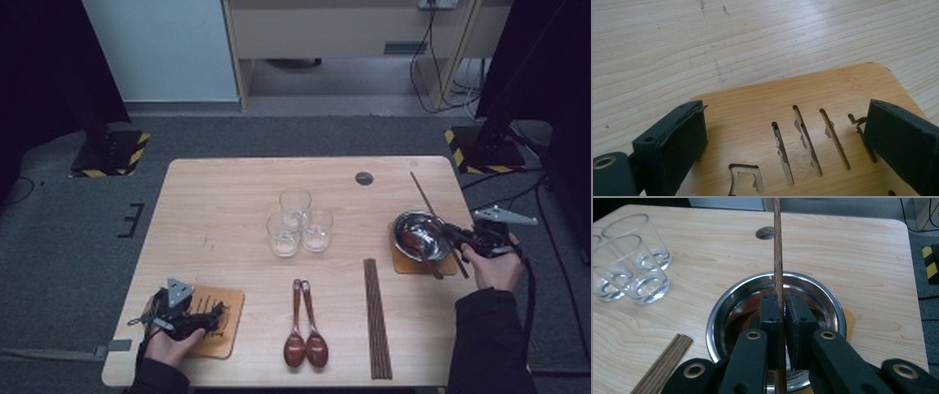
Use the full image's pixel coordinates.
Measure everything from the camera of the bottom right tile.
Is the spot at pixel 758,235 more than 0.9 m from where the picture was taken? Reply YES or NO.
NO
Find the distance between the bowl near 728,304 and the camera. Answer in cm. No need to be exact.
20 cm
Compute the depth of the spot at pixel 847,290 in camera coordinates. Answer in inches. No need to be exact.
10 in
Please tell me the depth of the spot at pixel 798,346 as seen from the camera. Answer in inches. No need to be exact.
3 in
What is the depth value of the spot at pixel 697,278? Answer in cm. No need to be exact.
31 cm
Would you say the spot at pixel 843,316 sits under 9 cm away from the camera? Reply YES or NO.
NO
